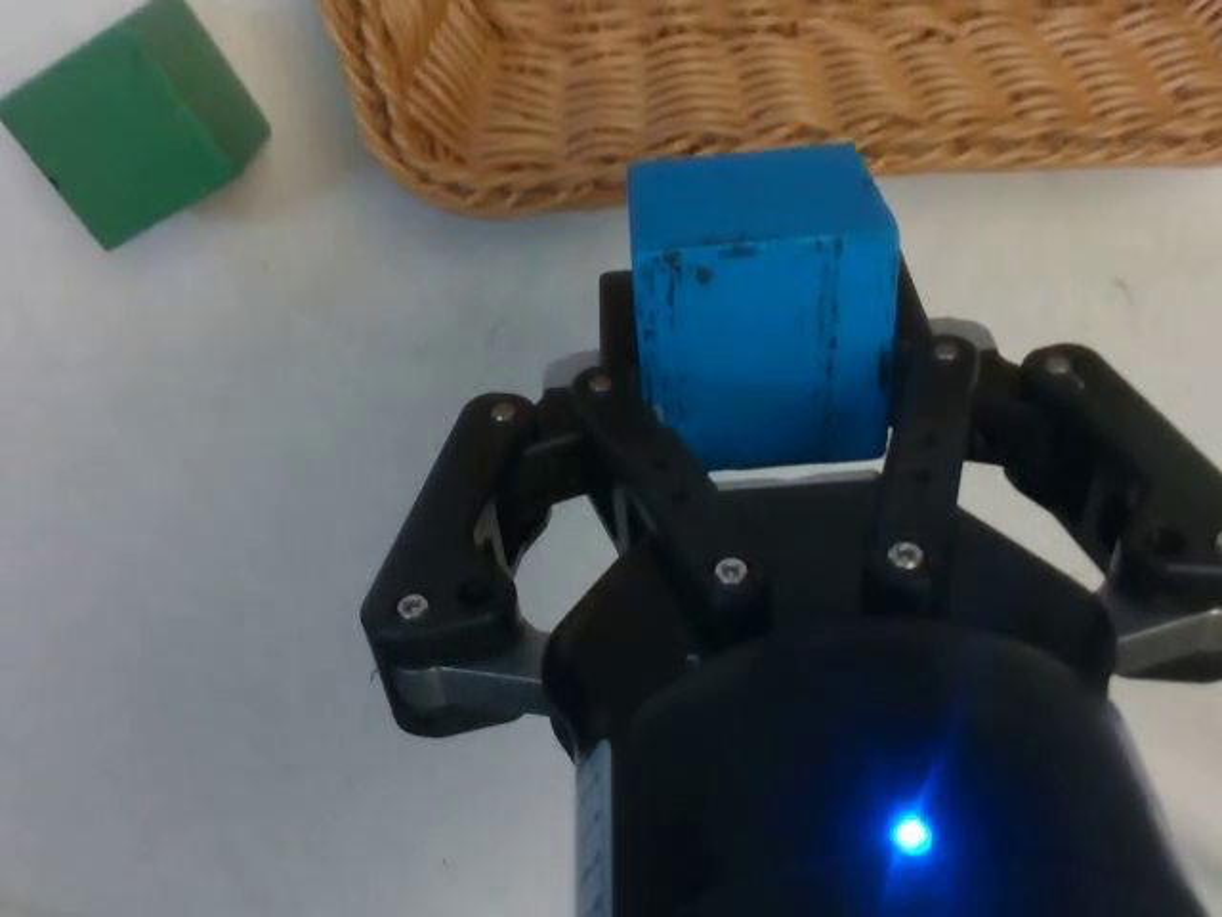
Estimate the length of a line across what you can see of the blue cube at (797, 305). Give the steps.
Real size ≈ 4.2 cm
Edges: (636, 317), (897, 299)
Size in pixels = √((897 − 636)² + (317 − 299)²) = 262 px
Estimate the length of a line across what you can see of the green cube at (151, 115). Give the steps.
Real size ≈ 6.5 cm
Edges: (51, 183), (227, 65)
Size in pixels = √((227 − 51)² + (183 − 65)²) = 212 px
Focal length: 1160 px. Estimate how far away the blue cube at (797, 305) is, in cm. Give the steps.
Distance from the camera = focal length × real size / size in pixels = 1160 × 4.2 / 262 = 18.6 cm
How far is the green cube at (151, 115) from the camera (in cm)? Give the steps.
Distance from the camera = focal length × real size / size in pixels = 1160 × 6.5 / 212 = 35.6 cm
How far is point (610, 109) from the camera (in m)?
0.347
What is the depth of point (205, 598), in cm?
48.4
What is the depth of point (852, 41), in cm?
35.8
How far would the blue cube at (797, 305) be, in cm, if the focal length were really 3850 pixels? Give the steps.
Distance from the camera = focal length × real size / size in pixels = 3850 × 4.2 / 262 = 61.7 cm
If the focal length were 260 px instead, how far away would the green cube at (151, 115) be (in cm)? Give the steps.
Distance from the camera = focal length × real size / size in pixels = 260 × 6.5 / 212 = 8.0 cm
